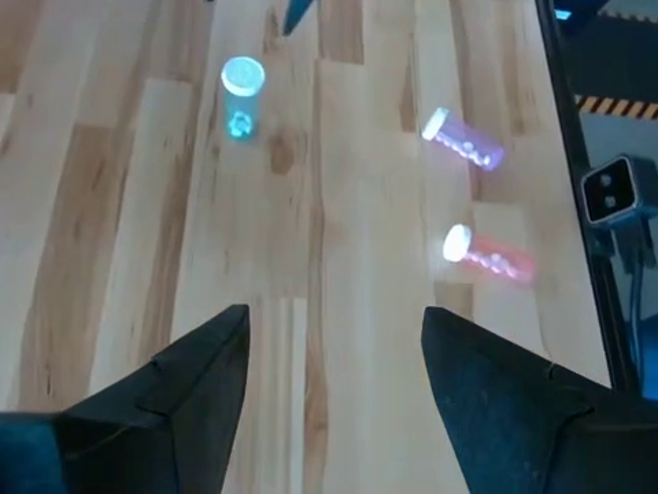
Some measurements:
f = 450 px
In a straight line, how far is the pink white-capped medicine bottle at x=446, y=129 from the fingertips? approximately 0.296 metres
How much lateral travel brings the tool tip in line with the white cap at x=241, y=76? left by 0.051 metres
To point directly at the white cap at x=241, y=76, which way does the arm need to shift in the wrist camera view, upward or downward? up
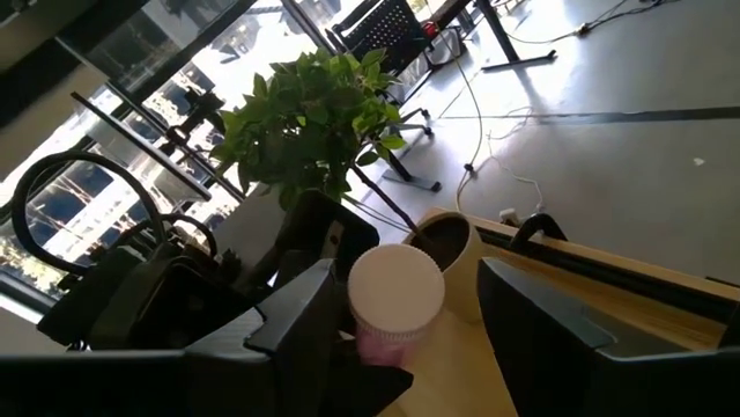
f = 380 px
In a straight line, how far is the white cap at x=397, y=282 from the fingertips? approximately 0.012 metres
